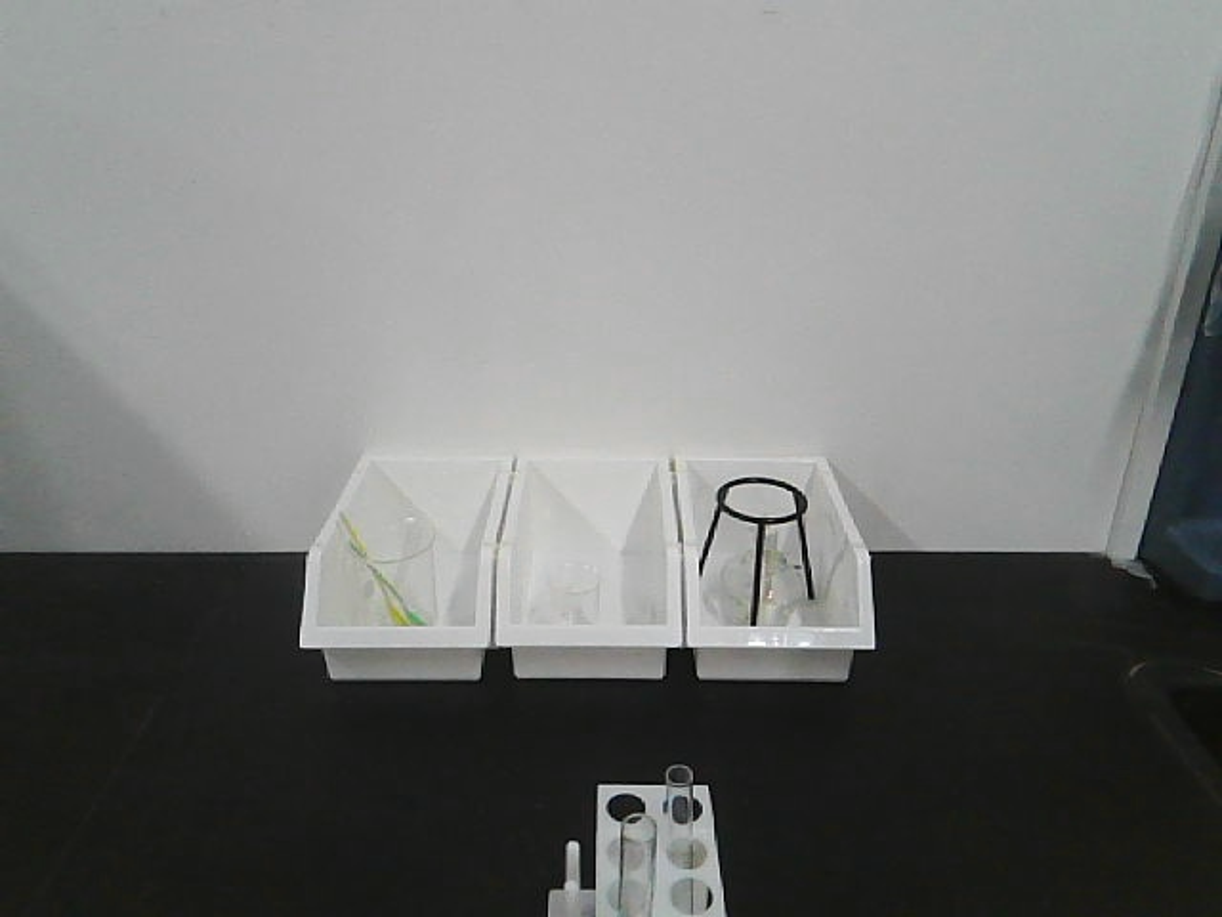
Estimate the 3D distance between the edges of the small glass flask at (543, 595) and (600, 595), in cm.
5.7
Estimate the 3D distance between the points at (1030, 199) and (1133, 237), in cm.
10.7
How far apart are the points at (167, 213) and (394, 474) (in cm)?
31.8
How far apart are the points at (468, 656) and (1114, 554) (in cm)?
67.8
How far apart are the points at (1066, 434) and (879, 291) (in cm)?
25.4
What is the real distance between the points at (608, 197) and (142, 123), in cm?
41.5
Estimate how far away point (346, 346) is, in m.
0.907
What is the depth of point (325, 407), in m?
0.935
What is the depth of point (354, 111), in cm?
82.5
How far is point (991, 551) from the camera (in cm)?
100.7
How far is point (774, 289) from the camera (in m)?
0.884
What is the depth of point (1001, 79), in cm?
81.3
